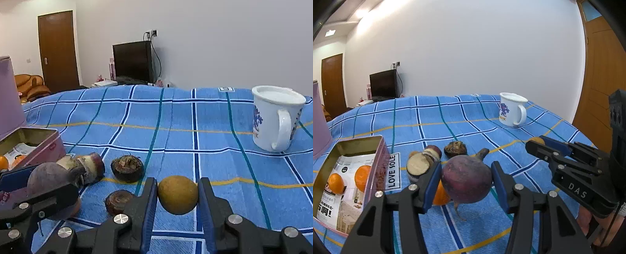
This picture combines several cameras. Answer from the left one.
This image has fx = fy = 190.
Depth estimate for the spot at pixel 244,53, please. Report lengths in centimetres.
Depth: 114.1 cm.
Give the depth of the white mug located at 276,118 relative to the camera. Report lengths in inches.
I'd say 9.7 in.
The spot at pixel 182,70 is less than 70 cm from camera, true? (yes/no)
No
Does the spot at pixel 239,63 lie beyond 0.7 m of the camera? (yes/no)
Yes
